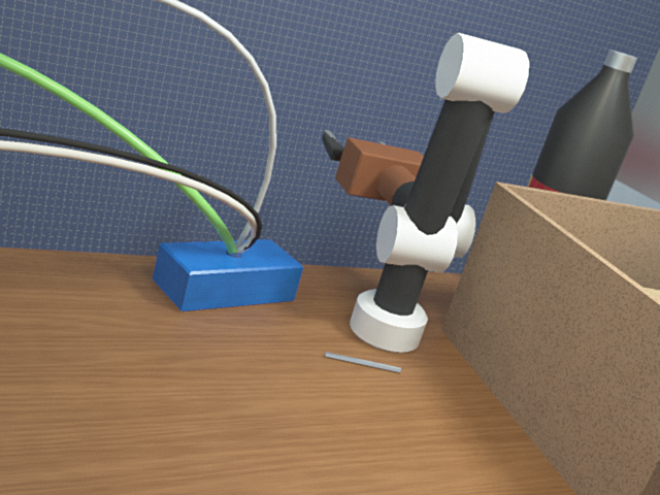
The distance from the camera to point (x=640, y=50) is 1447 millimetres.
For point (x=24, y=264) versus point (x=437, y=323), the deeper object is point (x=437, y=323).
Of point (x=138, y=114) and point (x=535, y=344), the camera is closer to point (x=535, y=344).
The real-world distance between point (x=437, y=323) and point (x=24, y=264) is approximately 421 millimetres.
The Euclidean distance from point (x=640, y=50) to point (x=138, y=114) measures 914 millimetres.
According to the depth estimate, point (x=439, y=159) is 697 millimetres from the camera.
